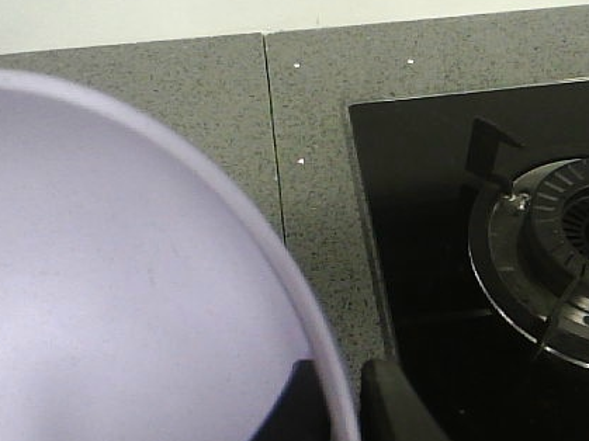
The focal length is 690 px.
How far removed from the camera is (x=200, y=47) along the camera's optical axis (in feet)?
2.02

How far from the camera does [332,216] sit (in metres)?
0.48

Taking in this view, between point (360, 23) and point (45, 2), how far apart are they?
0.26 meters

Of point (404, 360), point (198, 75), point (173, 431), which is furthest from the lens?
point (198, 75)

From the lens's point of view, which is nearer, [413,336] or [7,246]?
[7,246]

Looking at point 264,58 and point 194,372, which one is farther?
point 264,58

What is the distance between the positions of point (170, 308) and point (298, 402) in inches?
3.39

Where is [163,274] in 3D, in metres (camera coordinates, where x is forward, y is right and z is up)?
(0.179, -0.033, -0.014)

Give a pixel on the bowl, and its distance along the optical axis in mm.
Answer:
(85, 346), 183 mm

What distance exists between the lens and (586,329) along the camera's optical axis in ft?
1.31

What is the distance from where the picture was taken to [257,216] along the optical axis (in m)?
0.12

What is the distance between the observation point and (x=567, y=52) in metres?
0.58

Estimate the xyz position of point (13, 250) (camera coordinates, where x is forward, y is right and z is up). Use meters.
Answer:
(0.190, -0.073, -0.008)

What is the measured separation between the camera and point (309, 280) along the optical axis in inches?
17.90

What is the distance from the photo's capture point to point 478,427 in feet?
1.23

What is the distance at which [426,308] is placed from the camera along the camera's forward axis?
428 millimetres

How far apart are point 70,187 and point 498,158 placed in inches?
14.06

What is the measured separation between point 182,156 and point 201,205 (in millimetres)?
23
